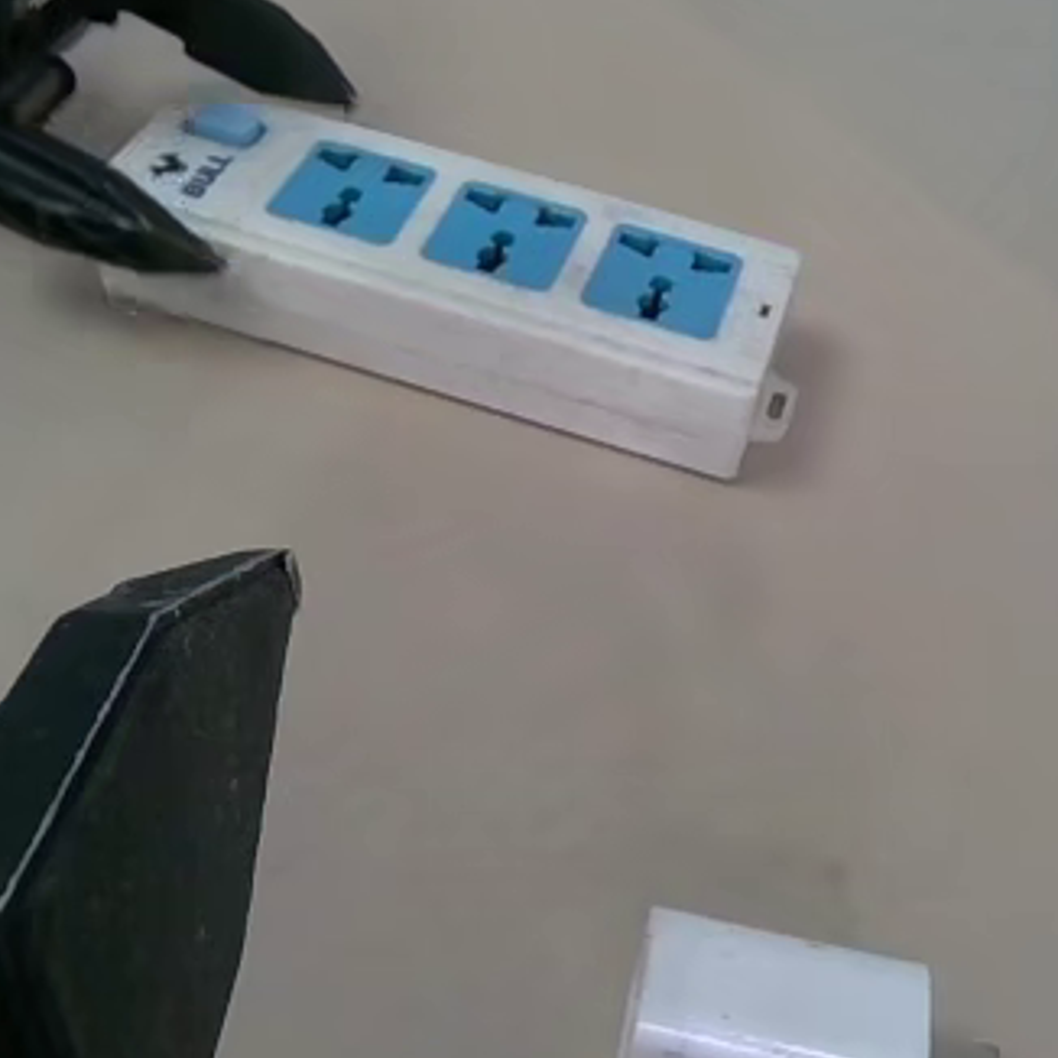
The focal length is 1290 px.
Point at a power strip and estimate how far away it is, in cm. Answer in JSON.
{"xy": [550, 303], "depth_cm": 30.4}
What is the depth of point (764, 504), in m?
0.317
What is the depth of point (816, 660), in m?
0.288
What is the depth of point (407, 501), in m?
0.301
